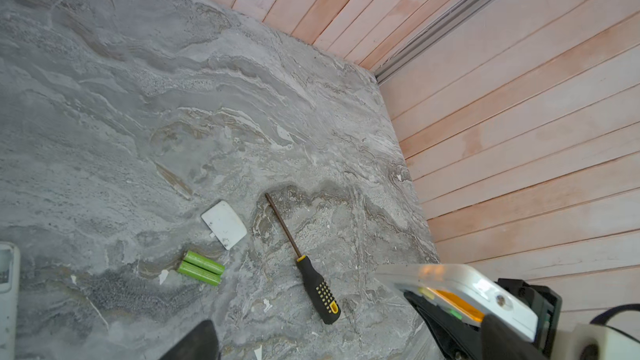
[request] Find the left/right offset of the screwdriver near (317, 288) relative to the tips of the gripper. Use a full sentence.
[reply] The sideways correction needed to align the end effector with the screwdriver near (317, 288) is 3.7 cm to the left.
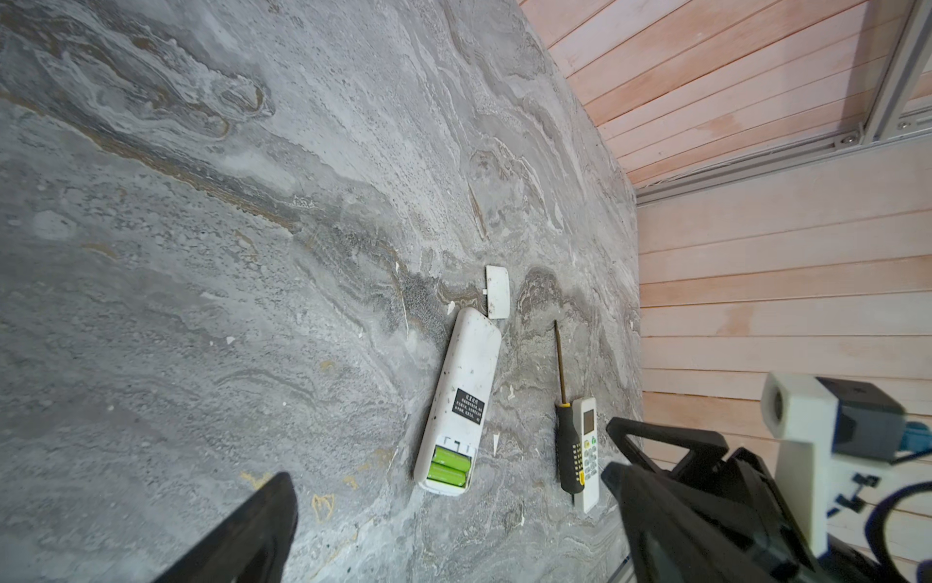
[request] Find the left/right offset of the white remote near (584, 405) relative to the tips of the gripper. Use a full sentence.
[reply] The sideways correction needed to align the end effector with the white remote near (584, 405) is 17.4 cm to the right.
